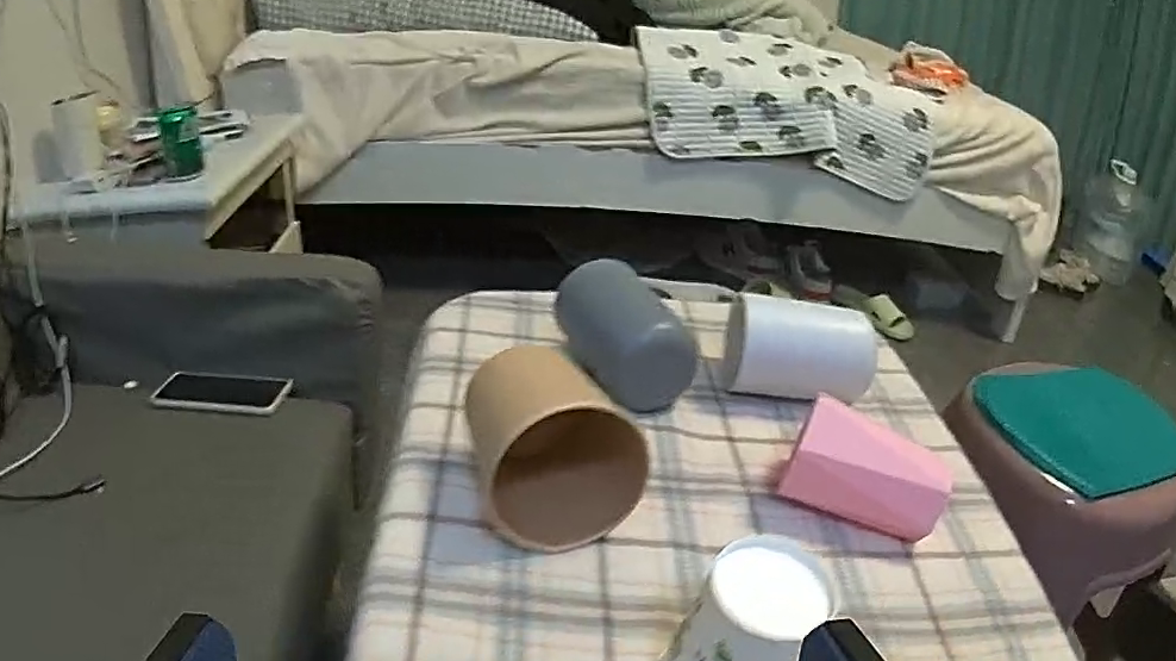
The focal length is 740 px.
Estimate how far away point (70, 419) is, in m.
0.783
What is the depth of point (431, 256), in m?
1.817
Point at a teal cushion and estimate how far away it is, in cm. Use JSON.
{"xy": [1093, 430], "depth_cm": 56.9}
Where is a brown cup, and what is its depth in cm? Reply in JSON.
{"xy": [557, 457], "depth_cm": 44.6}
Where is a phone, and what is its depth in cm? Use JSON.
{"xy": [200, 393], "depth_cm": 82.5}
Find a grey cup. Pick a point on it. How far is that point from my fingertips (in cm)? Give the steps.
Where the fingertips would meet: at (511, 612), depth ≈ 13.1 cm
Grey cup: at (624, 334), depth ≈ 46.9 cm
Forward = object depth − fingertip depth = 46.9 − 13.1 = 33.8 cm
Right of the fingertips ≈ 7.2 cm
Down from the fingertips ≈ -9.1 cm
Straight-line distance = √(forward² + right² + down²) = √(33.8² + 7.2² + (-9.1)²) = 35.7 cm
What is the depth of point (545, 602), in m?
0.363
